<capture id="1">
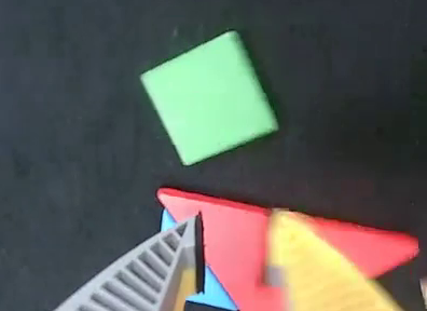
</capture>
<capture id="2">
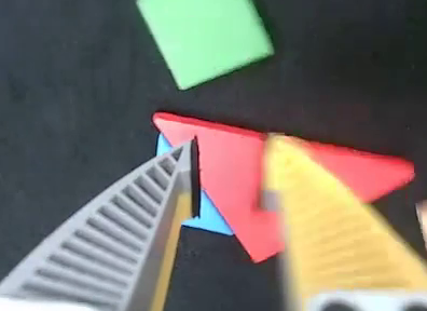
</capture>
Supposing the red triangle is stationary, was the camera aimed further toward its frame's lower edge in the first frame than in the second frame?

no

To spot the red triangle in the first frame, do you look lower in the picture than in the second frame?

yes

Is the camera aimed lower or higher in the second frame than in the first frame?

lower

